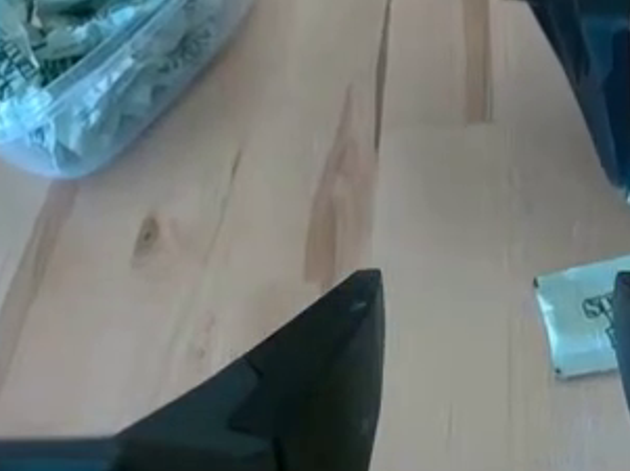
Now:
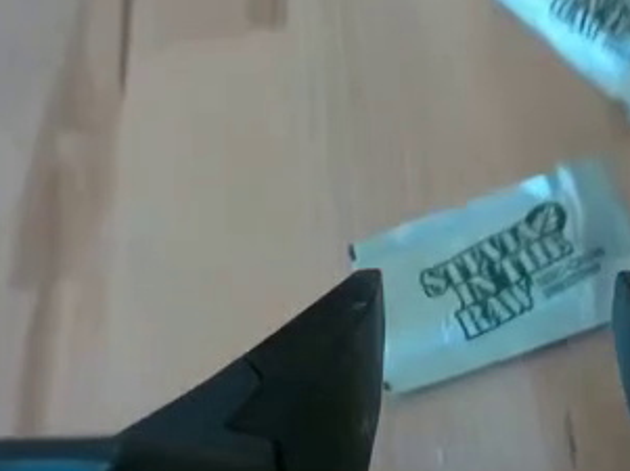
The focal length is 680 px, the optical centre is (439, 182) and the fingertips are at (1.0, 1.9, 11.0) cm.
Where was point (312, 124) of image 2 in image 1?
[509, 194]
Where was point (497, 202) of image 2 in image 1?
out of view
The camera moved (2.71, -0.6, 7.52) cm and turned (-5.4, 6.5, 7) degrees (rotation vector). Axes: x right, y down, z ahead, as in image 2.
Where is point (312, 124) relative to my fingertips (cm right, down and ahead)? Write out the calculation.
In image 1: (509, 194)
Lens distortion: small
Without the rotation = (509, 194) rotated by (5.4, -6.5, -7) degrees = (429, 126)
Shift in x = 429 - 312 = 117 px
Pixels from centre = 429 - 439 = -10 px
Depth = (focal length · move right - pixels from centre · move ahead) / shift = (680 · 2.71 - (-10) · 7.52) / 117 = (1842.8 - (-75.2)) / 117 = 1918 / 117 = 16.4 cm
Right of the camera = (x - centre x) · depth / focal length = (312 - 439) · 16.4 / 680 = -3.1 cm
Down from the camera = (y - centre y) · depth / focal length = (124 - 182) · 16.4 / 680 = -1.4 cm
Offset = (right, down, depth) - fingertips = (-3.1, -1.4, 16.4) - (1.0, 1.9, 11.0) = (-4.1, -3.3, 5.4) cm
If I closed now, would that point be between the fingertips? no
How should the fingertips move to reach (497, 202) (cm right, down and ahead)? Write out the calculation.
In image 1: out of view, so can't triangulate
Depth by eye ≈ 14.7 cm
Right of the camera = (x - centre x) · depth / focal length = (497 - 439) · 14.7 / 680 = 1.3 cm
Down from the camera = (y - centre y) · depth / focal length = (202 - 182) · 14.7 / 680 = 0.4 cm
Offset = (right, down, depth) - fingertips = (1.3, 0.4, 14.7) - (1.0, 1.9, 11.0) = (0.3, -1.5, 3.7) cm
If I closed now, would that point be between the fingertips? no
